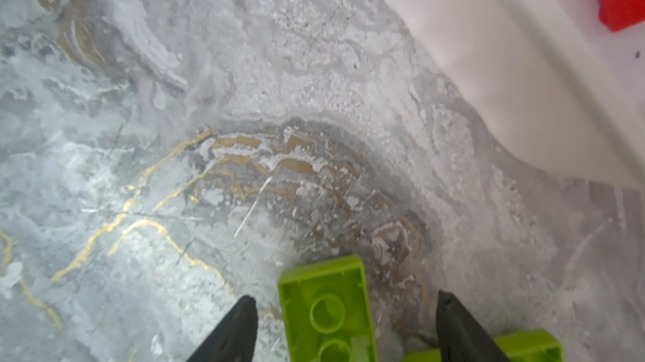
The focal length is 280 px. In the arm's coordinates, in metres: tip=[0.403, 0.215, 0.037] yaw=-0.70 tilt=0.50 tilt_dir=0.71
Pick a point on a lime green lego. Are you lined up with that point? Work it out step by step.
Lime green lego: pixel (328, 333)
Where the gripper would land: (339, 295)
Error right in the picture ≈ -0.004 m
Error up in the picture ≈ -0.014 m
Picture right, in the arm's axes = (cos(yaw), sin(yaw)) = (cos(-0.70), sin(-0.70)) = (0.765, -0.644)
Picture up, in the arm's axes = (-sin(yaw), cos(yaw)) = (0.644, 0.765)
Move = error right · picture right + error up · picture up = -0.004 · (0.765, -0.644) + (-0.014) · (0.644, 0.765) = (-0.012, -0.008) m
Target = tip + move = (0.403, 0.215) + (-0.012, -0.008) = (0.391, 0.207) m
Distance to move = √((-0.012)² + (-0.008)²) = 0.014 m
Lined up (within 0.02 m)? 0.014 < 0.02, so yes
